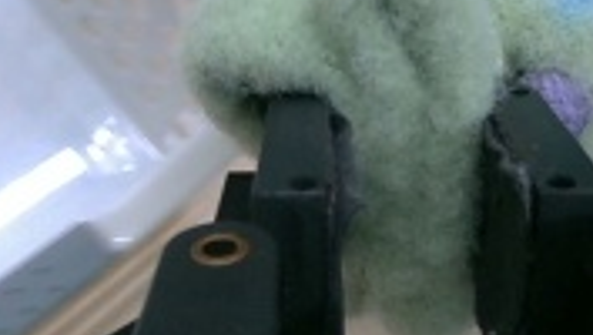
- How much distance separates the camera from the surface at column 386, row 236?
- About 9.8 centimetres.
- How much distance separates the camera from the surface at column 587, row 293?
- About 6.6 centimetres.
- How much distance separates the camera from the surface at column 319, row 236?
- About 7.2 centimetres.
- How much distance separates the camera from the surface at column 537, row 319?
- About 7.0 centimetres.
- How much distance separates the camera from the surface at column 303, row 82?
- About 9.2 centimetres.
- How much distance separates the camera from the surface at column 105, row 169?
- About 24.4 centimetres.
